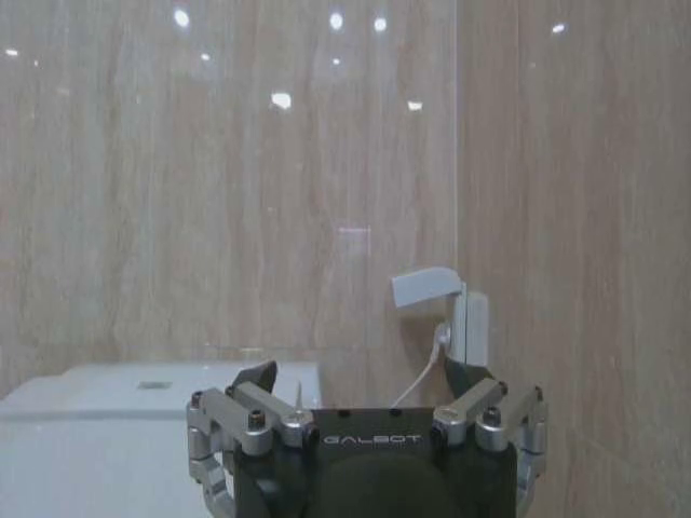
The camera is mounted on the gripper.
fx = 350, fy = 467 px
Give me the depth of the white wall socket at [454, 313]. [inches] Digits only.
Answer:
22.3
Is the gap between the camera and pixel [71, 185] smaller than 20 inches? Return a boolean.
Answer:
false
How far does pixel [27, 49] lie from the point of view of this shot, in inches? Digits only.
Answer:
26.5
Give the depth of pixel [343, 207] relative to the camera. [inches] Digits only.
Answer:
25.6
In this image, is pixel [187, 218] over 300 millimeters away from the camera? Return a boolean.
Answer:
true
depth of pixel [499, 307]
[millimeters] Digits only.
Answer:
532
